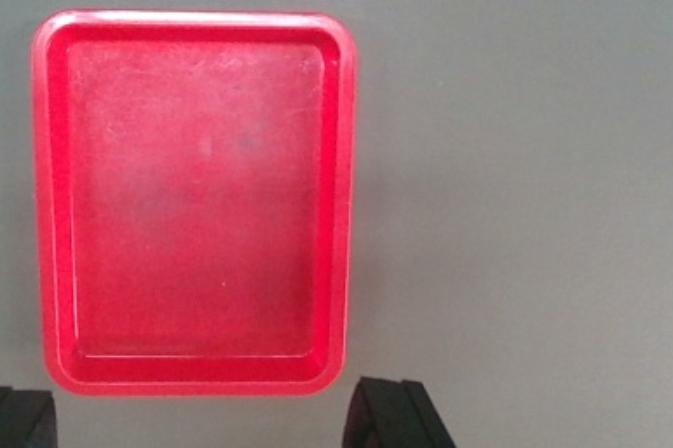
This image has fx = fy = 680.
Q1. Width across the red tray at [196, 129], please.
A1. About 263 millimetres

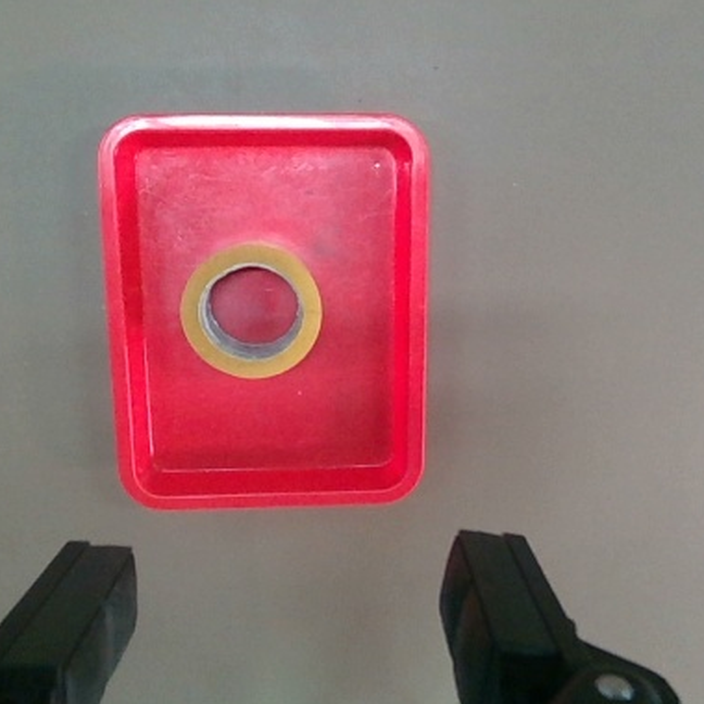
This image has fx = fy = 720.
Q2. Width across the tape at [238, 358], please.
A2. About 113 millimetres

